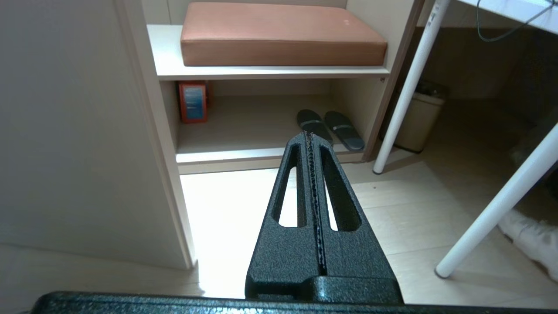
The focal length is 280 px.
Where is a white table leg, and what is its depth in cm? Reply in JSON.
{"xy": [543, 157], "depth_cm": 55.0}
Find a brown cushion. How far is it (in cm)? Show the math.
Position in the image: (237, 34)
Endpoints: (182, 34), (378, 34)
Size in the image = 378 - 182 = 196 px
Real size ≈ 69.3 cm
Depth = focal length × real size / size in the image = 280 × 69.3 / 196 = 99.0 cm
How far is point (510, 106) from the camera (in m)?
1.67
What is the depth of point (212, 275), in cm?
84.4
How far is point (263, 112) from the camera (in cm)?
136.6
